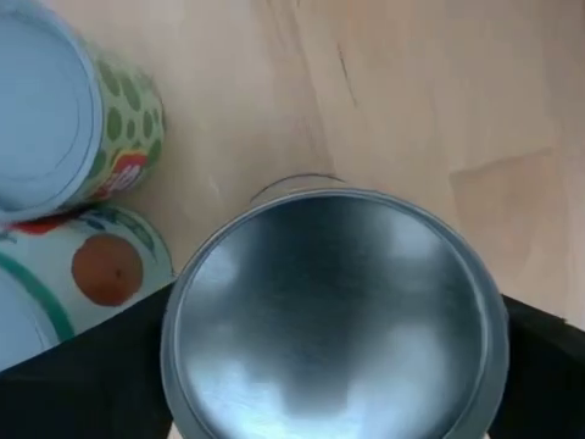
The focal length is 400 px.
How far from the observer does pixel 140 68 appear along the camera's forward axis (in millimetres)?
159

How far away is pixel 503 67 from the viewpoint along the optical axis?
16.0cm

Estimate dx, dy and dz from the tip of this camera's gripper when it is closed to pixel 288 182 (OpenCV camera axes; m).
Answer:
(-0.011, -0.035, 0.057)

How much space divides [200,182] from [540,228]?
0.146 meters

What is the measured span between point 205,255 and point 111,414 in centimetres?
2.9

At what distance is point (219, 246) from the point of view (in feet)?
0.243

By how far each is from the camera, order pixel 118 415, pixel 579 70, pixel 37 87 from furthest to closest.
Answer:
pixel 579 70
pixel 37 87
pixel 118 415

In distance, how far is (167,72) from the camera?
16.0cm

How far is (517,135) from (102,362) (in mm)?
170

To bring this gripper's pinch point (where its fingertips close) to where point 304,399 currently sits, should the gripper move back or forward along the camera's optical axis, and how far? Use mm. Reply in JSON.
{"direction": "back", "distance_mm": 31}

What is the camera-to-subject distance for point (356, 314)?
7.7 centimetres

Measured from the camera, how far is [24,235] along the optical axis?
0.104 metres

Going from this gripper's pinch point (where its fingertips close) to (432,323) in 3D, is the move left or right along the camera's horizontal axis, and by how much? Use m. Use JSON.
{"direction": "right", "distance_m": 0.018}

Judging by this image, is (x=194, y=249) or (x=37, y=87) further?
(x=194, y=249)

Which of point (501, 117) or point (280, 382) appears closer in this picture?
point (280, 382)

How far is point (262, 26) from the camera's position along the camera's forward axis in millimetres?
158

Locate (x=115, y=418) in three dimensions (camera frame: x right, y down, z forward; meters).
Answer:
(-0.028, 0.032, 0.062)

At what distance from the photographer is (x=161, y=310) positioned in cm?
8.0

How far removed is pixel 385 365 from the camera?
7.7 cm

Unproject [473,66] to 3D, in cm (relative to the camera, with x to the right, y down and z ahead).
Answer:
(7.3, -6.2, 16.0)

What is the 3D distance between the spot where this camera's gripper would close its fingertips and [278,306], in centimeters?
3.5

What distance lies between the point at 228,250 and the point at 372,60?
119 millimetres

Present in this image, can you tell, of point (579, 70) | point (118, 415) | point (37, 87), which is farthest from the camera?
point (579, 70)

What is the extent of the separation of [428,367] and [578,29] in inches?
6.21

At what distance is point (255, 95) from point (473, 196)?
10.0 centimetres

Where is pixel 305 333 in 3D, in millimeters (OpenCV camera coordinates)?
(2, 22, 77)
